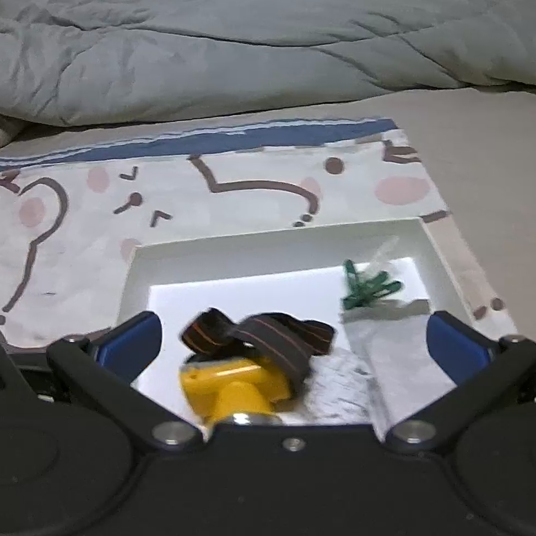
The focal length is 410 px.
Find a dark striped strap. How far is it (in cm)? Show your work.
Position in the image: (283, 339)
Endpoints: (199, 315), (310, 358)
Span in the image = √((310 - 199)² + (358 - 315)²) = 119 px
Physical span ≈ 8.2 cm
Depth = focal length × physical span / span in the image = 410 × 8.2 / 119 = 28.3 cm
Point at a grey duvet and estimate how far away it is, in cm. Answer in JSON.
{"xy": [69, 41], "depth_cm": 64.0}
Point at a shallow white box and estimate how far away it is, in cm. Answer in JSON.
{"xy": [293, 269], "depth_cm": 39.2}
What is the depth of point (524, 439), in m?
0.049
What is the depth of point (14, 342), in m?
0.320
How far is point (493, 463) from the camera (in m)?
0.045
